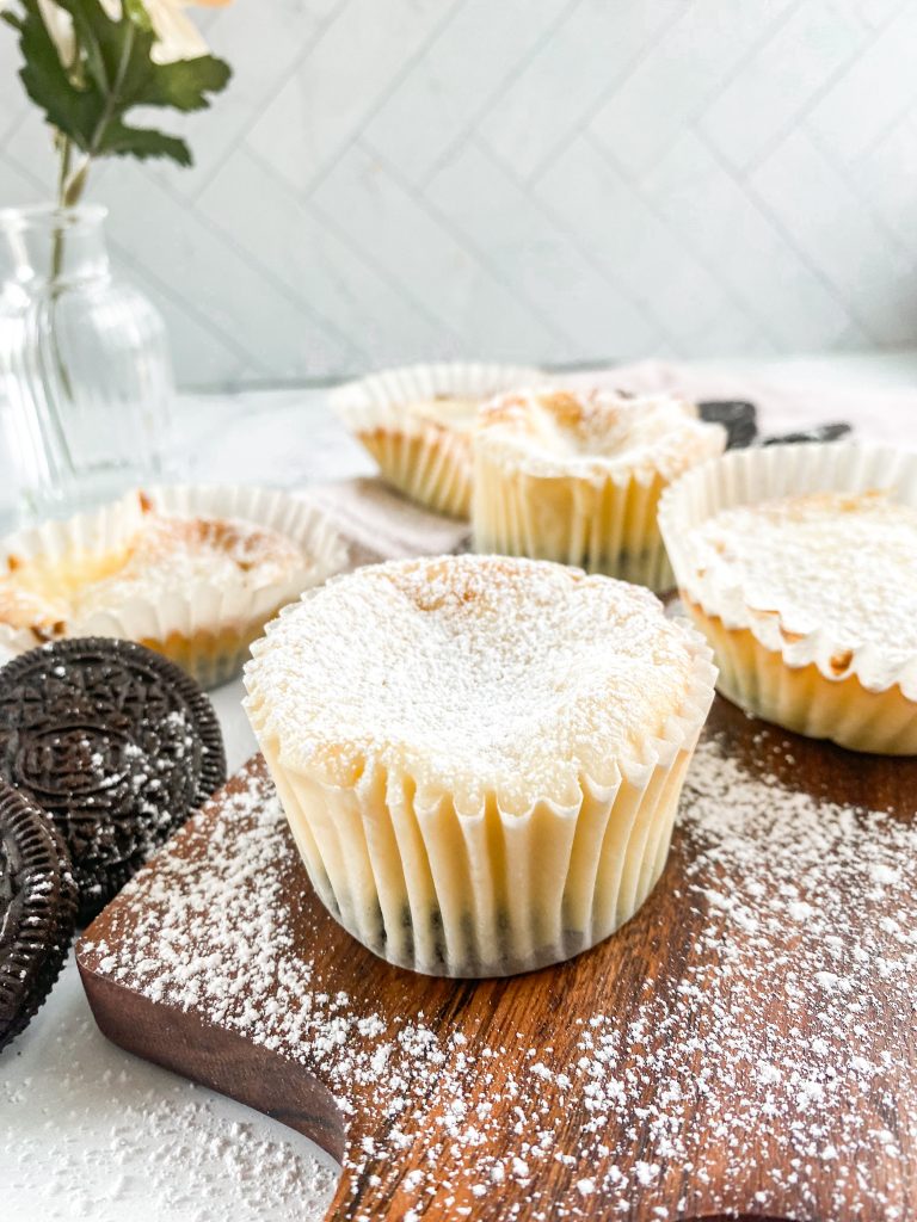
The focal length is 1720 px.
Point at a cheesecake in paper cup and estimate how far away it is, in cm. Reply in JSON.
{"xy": [479, 754], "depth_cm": 24.8}
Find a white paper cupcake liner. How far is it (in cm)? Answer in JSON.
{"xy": [488, 852], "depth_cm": 24.5}
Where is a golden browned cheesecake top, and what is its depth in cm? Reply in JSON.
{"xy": [473, 677], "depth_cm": 27.2}
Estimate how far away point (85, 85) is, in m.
0.365
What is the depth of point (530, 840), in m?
0.243
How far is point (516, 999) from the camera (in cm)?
25.0
